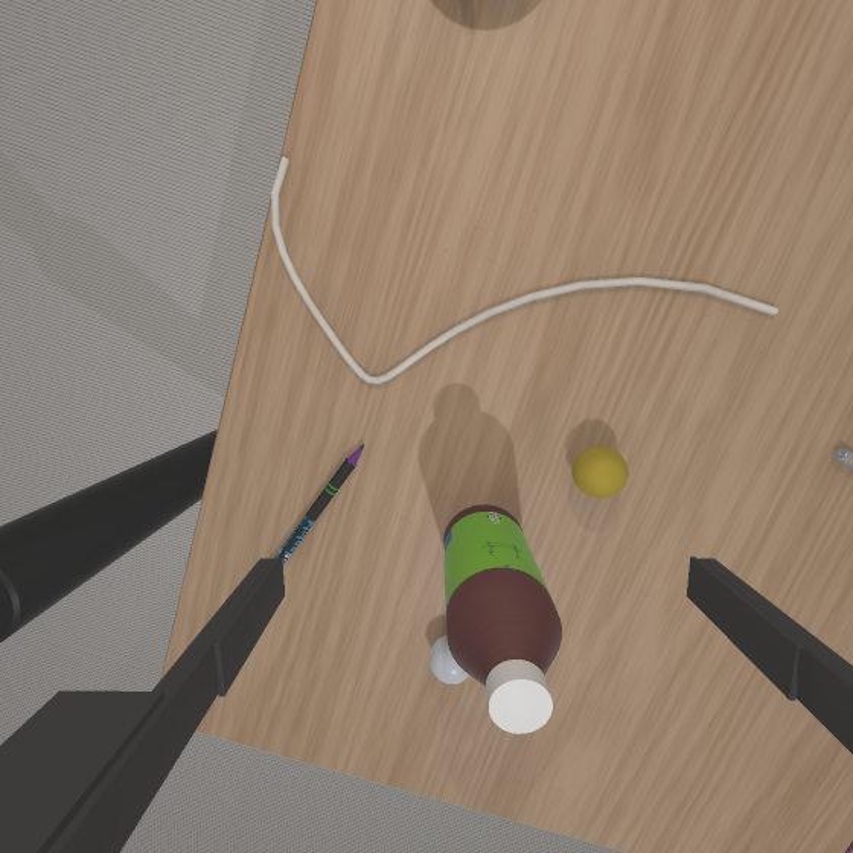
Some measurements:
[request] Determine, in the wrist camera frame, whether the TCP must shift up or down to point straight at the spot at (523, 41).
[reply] up
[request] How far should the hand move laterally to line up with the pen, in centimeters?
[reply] 10.4 to the left
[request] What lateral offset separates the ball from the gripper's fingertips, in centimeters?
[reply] 10.6 to the right
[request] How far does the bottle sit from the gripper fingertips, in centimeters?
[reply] 16.1
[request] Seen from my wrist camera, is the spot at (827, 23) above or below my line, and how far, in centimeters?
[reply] 25.7 up
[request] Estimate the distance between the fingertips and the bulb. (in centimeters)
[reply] 30.8
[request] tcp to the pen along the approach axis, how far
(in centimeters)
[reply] 25.3
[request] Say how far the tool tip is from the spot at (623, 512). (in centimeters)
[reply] 31.2
